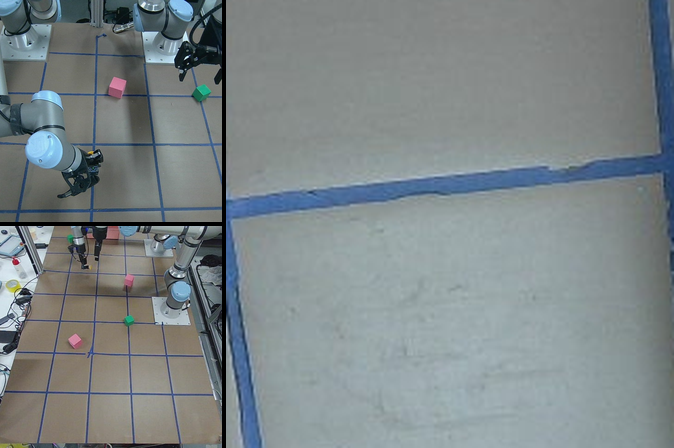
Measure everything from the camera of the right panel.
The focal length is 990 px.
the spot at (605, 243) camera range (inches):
20
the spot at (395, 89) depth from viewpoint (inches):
20
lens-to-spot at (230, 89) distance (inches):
21
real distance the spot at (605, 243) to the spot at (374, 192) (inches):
5
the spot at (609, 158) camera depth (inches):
20
